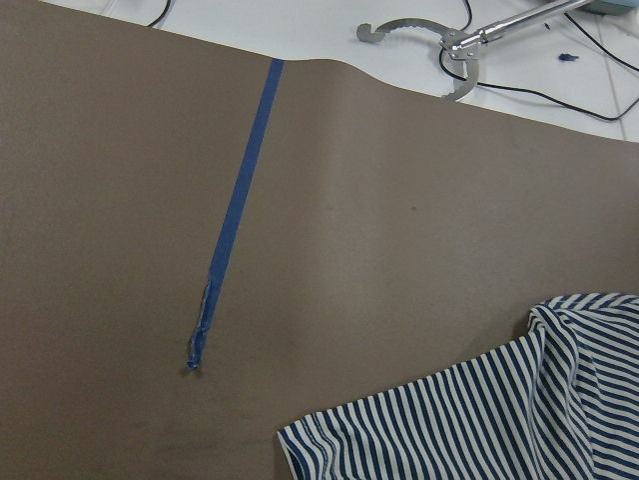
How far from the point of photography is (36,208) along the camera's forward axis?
0.285m

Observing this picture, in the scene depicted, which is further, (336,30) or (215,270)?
(336,30)

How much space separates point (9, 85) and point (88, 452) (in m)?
0.256

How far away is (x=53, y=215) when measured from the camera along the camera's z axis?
0.284 m

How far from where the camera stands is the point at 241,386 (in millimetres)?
254

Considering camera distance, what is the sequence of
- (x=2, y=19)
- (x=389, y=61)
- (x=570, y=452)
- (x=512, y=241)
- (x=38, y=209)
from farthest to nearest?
(x=389, y=61) → (x=2, y=19) → (x=512, y=241) → (x=38, y=209) → (x=570, y=452)

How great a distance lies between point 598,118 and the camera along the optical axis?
570mm

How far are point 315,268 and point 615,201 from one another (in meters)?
0.250

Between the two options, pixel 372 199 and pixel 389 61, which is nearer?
pixel 372 199

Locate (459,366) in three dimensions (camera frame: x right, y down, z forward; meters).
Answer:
(0.084, 0.074, 0.280)

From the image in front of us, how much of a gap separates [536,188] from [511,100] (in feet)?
0.819

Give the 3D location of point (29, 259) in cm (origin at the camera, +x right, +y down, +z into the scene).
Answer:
(-16.9, 1.0, 26.9)

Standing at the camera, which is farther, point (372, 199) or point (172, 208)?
point (372, 199)

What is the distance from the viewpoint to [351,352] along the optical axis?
27.3 centimetres

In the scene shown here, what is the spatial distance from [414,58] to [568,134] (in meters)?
0.236

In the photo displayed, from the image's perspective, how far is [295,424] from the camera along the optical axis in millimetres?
248

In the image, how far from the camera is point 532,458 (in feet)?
0.840

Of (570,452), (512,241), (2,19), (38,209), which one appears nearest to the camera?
(570,452)

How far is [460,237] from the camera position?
0.324 metres

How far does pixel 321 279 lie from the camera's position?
29.2cm

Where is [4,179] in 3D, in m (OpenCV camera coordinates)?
(-0.198, -0.040, 0.291)

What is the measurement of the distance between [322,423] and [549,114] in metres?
0.484

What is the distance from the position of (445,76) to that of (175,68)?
0.335m
